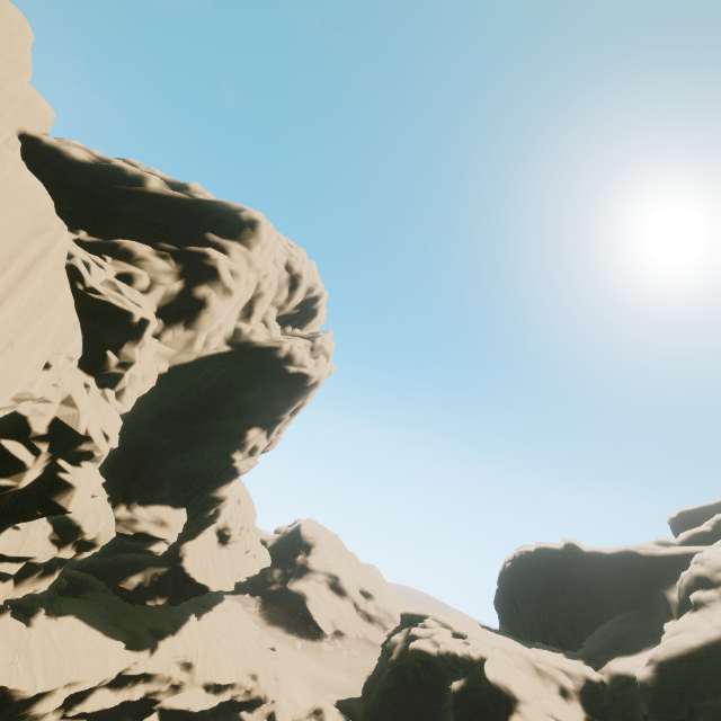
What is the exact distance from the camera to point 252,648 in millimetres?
44000

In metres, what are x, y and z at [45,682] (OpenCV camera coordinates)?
(-19.67, 20.09, 22.52)

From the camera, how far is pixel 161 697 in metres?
33.2

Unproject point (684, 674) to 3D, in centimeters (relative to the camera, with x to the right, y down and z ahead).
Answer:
(2156, 2089, 2400)

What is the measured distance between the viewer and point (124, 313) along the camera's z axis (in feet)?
53.5

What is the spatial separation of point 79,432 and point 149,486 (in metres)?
19.1

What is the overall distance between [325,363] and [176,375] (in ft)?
51.9

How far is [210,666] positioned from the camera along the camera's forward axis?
3722 cm

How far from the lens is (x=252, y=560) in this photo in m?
51.0

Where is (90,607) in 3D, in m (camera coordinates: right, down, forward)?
(-25.61, 23.47, 34.22)

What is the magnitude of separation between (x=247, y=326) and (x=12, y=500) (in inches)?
761

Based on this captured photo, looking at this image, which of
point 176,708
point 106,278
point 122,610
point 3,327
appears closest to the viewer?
point 3,327

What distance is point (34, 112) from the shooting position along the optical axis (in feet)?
76.3

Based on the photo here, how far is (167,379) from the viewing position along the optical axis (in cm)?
2758

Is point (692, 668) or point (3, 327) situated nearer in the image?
point (3, 327)

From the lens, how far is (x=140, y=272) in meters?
21.2

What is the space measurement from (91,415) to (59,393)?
2149mm

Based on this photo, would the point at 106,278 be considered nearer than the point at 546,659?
Yes

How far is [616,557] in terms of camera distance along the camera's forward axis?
4072cm

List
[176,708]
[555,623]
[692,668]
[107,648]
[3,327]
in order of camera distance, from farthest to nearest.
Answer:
[555,623], [176,708], [107,648], [692,668], [3,327]

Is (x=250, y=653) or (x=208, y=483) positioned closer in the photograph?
(x=208, y=483)

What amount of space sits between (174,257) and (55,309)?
529 inches

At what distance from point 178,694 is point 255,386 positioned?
29926mm
